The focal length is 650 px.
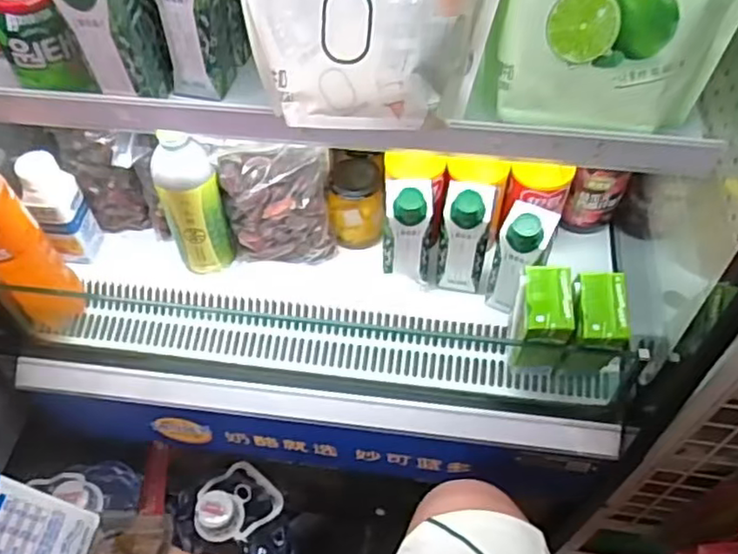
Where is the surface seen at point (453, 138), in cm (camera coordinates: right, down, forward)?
(6.8, -11.0, 53.6)

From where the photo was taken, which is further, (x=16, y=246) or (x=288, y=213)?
(x=288, y=213)

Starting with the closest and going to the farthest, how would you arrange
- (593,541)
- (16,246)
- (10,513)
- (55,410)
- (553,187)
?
(10,513) → (16,246) → (553,187) → (55,410) → (593,541)

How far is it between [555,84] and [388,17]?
0.474ft

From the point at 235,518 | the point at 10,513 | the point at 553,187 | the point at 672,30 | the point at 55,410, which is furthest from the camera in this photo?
the point at 55,410

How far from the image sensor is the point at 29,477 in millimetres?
879

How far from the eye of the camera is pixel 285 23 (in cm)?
48.2

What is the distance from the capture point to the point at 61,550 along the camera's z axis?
29.8 centimetres

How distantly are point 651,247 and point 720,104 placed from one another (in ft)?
0.532

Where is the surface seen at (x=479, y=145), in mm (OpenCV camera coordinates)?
(90, -105, 542)

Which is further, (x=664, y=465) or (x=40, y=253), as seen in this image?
(x=664, y=465)

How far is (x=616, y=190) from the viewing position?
757 mm

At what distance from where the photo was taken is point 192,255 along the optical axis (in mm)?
739

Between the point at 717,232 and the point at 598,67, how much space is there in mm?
257

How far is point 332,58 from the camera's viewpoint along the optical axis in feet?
1.578

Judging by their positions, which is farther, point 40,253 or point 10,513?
point 40,253

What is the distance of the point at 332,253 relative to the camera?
78.6cm

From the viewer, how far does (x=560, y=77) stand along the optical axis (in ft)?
1.703

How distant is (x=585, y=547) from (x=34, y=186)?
3.122ft

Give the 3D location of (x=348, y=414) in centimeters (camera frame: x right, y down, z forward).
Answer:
(-2.4, 16.1, 75.3)

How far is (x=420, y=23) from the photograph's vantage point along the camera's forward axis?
0.472m

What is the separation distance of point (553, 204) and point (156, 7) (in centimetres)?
43.2

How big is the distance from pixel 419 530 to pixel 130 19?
0.507 meters
